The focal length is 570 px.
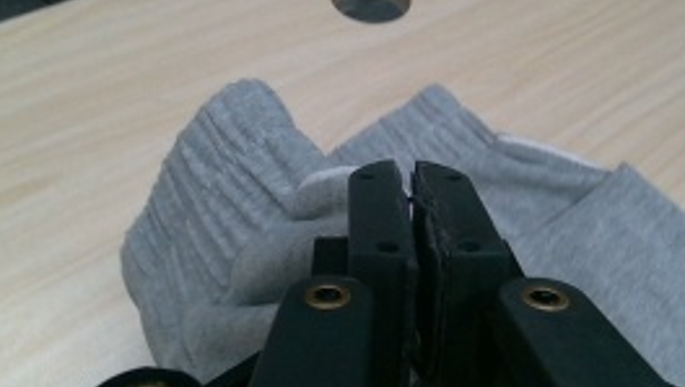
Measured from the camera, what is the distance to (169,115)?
0.28 meters

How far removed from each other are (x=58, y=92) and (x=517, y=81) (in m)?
0.24

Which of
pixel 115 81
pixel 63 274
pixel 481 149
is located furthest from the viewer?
pixel 115 81

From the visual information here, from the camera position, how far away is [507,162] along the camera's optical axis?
25.9cm

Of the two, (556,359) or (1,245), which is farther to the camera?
(1,245)

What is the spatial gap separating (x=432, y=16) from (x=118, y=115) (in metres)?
0.19

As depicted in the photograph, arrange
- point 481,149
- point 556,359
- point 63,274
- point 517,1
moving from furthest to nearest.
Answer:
point 517,1
point 481,149
point 63,274
point 556,359

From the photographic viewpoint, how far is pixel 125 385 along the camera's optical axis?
0.206 feet

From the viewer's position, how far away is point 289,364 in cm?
6.2

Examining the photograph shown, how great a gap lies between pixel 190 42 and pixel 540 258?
216 mm

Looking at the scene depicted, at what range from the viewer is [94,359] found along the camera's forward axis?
21.8cm

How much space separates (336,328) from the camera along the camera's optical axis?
68mm

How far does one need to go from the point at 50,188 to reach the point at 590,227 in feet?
0.79

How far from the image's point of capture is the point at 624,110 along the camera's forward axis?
305 mm

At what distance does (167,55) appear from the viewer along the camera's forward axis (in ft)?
1.01

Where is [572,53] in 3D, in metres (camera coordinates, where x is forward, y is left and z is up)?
(0.328, -0.136, 0.083)

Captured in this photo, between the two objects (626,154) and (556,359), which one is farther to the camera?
(626,154)

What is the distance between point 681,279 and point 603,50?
15.4cm

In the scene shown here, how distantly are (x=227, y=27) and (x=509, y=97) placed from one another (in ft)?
0.54

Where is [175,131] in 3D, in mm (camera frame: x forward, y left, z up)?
(280, 82, 31)

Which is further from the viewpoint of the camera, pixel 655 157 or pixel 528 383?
pixel 655 157

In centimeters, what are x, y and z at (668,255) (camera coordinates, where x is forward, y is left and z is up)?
(24.1, -14.2, -2.7)

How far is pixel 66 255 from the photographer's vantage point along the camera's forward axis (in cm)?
24.1
